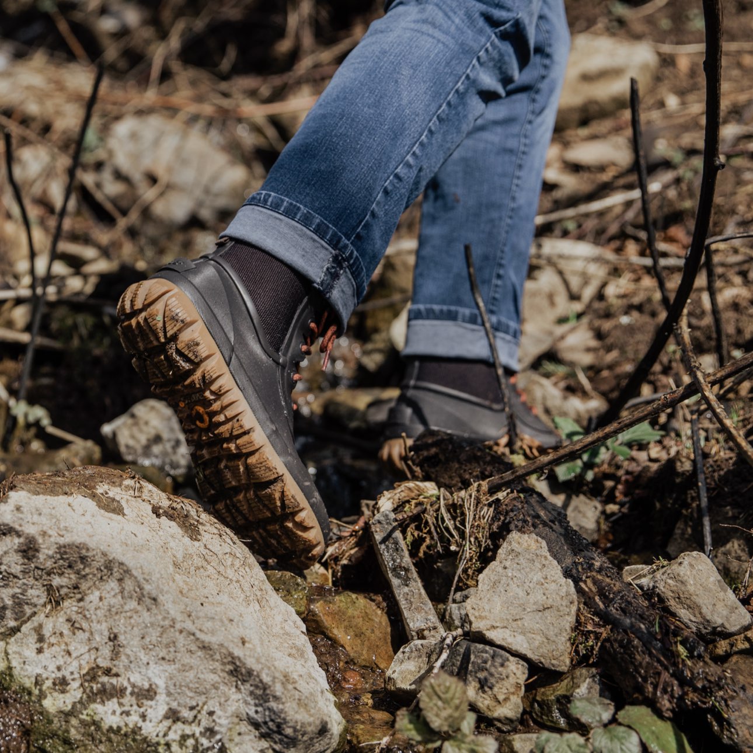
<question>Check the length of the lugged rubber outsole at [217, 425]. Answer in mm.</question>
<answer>282 mm</answer>
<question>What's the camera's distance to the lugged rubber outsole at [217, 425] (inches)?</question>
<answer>35.6 in</answer>
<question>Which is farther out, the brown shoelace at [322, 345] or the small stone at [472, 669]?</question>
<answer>the brown shoelace</answer>
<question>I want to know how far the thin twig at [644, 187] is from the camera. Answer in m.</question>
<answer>1.026 m</answer>
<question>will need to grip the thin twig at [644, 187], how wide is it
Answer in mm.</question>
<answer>7 mm</answer>
